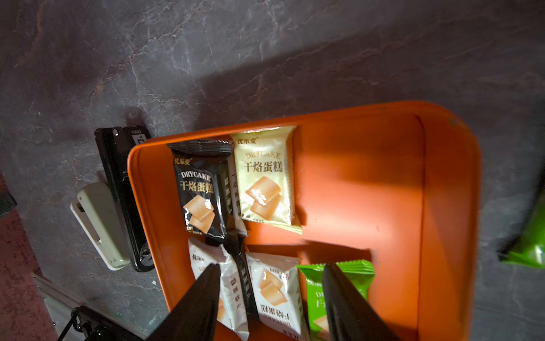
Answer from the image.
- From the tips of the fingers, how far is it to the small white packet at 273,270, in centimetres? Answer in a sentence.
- That's about 6.7 centimetres.
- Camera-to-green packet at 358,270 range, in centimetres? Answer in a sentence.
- The camera is 13.8 centimetres from the green packet at 358,270.
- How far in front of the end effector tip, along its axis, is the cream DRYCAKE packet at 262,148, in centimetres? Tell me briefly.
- 6.4 centimetres in the pointing direction.
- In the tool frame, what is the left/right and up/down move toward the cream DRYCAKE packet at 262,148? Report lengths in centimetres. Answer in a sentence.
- The sideways and vertical offset from the gripper's axis to the cream DRYCAKE packet at 262,148 is 0.6 centimetres left and 3.8 centimetres up.
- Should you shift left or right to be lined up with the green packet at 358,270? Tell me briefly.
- From what I can see, right.
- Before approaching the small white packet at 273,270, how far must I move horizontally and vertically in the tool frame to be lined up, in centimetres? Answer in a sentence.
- The sideways and vertical offset from the gripper's axis to the small white packet at 273,270 is 0.3 centimetres right and 5.2 centimetres down.
